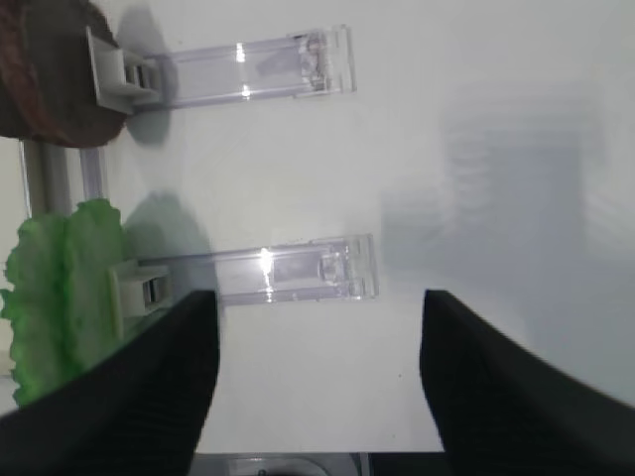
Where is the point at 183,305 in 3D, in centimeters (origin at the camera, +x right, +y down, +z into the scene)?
(-3.0, 1.8, 10.7)

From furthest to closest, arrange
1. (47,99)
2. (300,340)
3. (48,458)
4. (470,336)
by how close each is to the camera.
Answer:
(300,340)
(47,99)
(470,336)
(48,458)

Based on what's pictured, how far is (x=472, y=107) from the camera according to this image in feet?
0.914

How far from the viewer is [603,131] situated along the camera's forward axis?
270mm

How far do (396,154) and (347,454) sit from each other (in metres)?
0.192

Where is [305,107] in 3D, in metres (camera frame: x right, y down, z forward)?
(-0.009, -0.070, 0.292)

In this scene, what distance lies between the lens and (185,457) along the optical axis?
9.9 centimetres

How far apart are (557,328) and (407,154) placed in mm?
132

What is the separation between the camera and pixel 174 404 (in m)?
0.091

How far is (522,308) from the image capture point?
28.2cm

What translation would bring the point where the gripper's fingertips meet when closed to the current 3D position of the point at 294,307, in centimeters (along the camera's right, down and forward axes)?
(-1.6, 2.8, 17.9)

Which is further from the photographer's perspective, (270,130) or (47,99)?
(270,130)

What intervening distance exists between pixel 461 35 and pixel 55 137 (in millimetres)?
223

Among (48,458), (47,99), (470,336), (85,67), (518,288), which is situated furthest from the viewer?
(518,288)

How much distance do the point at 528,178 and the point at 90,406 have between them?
261 mm

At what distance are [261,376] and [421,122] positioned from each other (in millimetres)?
185

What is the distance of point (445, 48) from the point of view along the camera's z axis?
27.9 cm

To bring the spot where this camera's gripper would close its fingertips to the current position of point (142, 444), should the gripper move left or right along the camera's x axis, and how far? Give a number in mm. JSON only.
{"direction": "left", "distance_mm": 27}

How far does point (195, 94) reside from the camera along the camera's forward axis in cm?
30.1

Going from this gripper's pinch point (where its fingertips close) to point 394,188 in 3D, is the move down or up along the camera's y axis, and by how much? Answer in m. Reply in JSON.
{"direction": "up", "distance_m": 0.045}

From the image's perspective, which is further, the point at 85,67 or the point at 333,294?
the point at 333,294

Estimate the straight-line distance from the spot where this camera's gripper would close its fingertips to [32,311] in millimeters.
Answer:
148

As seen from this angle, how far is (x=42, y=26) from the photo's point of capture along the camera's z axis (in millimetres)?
225

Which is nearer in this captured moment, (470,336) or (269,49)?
(470,336)

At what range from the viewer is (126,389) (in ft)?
0.246

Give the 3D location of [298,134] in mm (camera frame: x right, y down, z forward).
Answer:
(-14, -54, 294)

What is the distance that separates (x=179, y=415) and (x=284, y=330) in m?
0.211
